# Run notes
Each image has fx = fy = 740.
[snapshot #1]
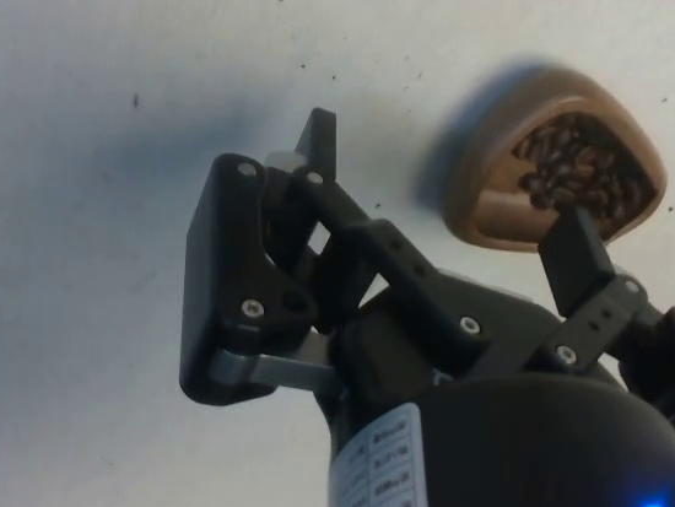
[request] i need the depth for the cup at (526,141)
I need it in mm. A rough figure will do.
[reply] 286 millimeters.
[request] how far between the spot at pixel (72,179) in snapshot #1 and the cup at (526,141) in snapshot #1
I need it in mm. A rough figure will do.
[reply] 168 millimeters.
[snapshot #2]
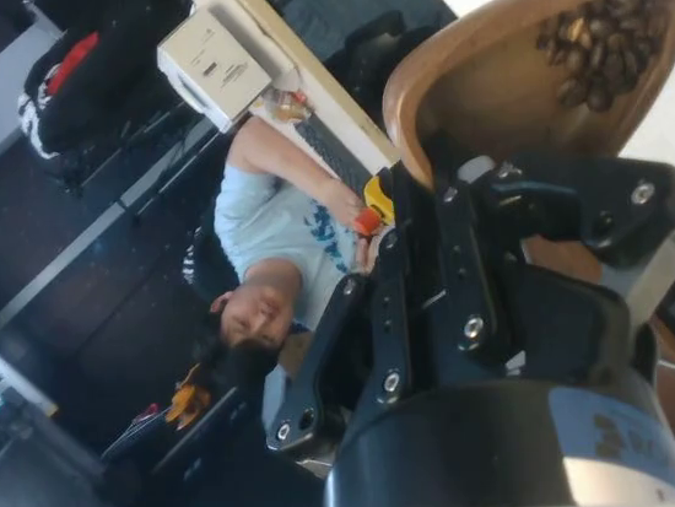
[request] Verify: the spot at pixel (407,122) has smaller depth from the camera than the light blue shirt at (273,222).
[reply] Yep.
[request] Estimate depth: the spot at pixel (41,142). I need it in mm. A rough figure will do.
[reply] 2107 millimeters.
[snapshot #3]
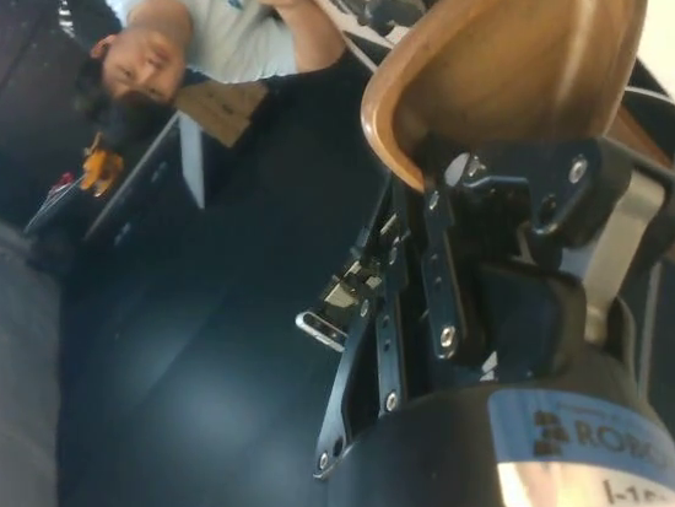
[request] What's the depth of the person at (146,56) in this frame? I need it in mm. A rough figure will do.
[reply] 1505 millimeters.
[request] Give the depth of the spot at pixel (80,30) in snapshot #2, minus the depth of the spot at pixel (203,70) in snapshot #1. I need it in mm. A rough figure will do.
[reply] 1928 millimeters.
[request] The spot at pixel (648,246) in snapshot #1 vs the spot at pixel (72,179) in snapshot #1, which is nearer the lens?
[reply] The spot at pixel (72,179) in snapshot #1.
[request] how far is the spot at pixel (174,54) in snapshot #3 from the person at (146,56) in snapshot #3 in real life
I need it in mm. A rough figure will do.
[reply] 61 millimeters.
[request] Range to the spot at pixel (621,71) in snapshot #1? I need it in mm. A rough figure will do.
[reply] 285 millimeters.
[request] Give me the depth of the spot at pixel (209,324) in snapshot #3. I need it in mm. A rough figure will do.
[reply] 2635 millimeters.
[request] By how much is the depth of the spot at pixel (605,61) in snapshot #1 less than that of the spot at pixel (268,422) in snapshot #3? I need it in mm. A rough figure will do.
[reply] 1809 millimeters.
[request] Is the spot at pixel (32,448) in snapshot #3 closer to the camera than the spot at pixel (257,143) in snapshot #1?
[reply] Nope.
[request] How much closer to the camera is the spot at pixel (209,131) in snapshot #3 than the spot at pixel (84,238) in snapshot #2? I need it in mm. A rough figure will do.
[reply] 808 millimeters.
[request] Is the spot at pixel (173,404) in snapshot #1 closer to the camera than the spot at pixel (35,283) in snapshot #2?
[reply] Yep.
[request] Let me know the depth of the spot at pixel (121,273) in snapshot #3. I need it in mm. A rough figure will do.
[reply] 3479 millimeters.
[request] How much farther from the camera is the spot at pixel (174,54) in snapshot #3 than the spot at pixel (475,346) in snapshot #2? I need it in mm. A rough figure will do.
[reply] 1402 millimeters.
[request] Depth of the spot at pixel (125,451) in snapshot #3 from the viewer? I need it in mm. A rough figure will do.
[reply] 2551 millimeters.
